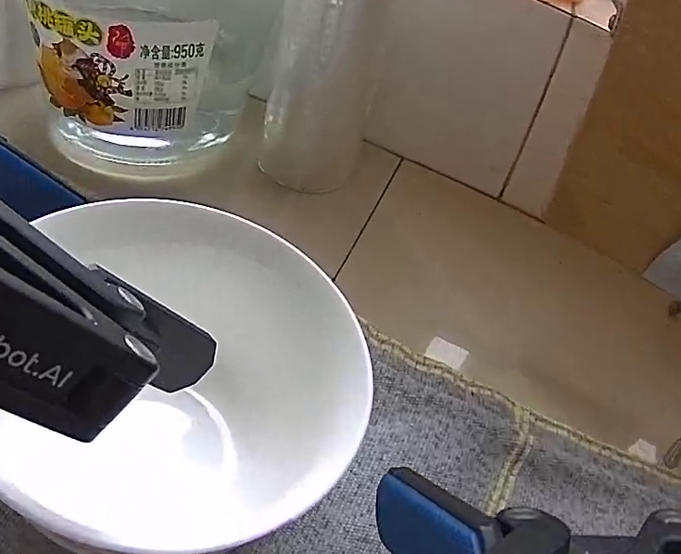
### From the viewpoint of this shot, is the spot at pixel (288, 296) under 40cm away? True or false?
True.

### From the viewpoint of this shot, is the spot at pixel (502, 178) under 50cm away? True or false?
True.

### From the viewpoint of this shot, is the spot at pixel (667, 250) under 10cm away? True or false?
False.

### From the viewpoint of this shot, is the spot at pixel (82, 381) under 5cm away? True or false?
False.

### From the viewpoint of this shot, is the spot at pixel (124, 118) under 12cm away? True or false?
False.

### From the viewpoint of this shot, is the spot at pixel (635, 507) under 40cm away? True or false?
True.

